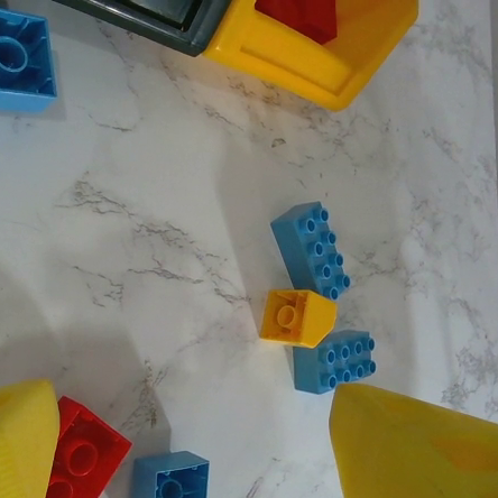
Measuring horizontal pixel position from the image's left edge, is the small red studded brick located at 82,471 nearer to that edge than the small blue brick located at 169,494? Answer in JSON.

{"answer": "yes"}

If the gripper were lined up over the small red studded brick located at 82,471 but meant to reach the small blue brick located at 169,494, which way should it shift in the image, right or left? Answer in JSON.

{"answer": "right"}

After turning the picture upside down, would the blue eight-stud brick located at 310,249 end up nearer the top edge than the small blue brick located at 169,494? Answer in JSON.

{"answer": "no"}

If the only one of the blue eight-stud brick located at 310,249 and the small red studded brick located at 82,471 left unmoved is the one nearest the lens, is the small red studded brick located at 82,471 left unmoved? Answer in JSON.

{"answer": "yes"}

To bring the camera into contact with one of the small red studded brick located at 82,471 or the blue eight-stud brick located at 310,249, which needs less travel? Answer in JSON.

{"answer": "the small red studded brick"}

